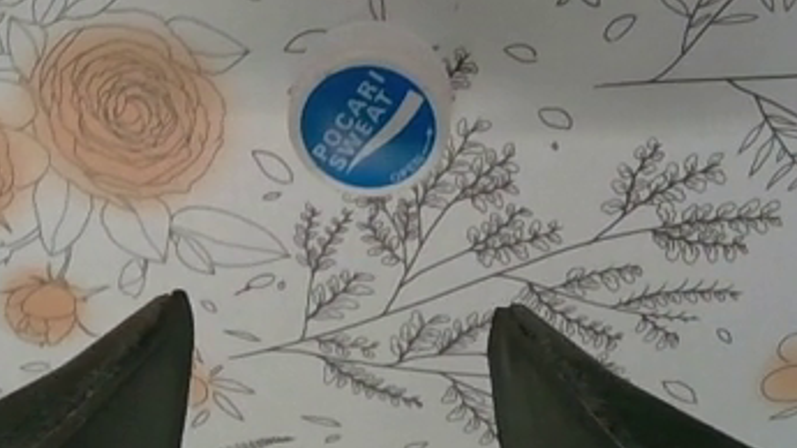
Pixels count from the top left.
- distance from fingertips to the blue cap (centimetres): 3
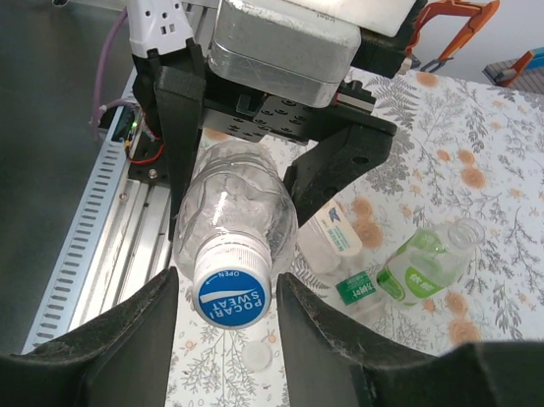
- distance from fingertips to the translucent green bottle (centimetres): 32
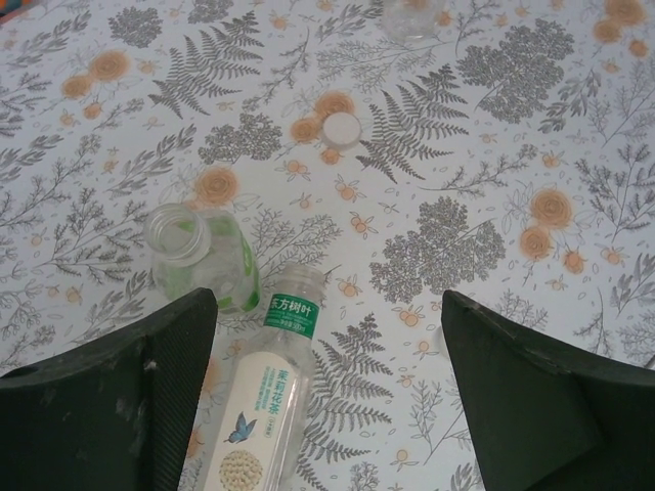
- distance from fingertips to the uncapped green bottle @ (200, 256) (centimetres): 11
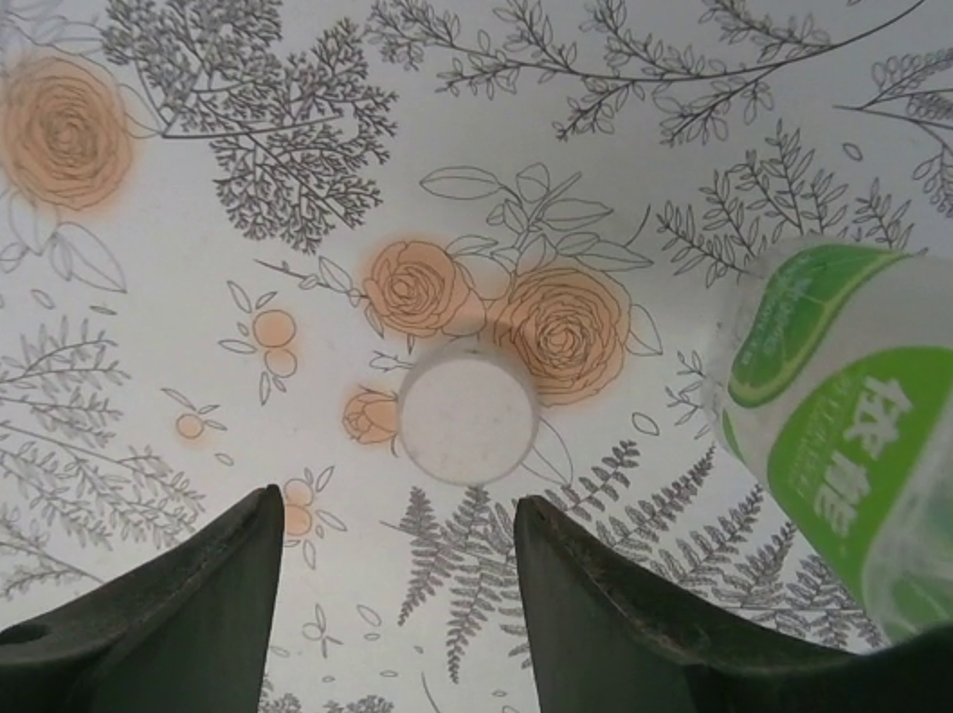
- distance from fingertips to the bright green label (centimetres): 8
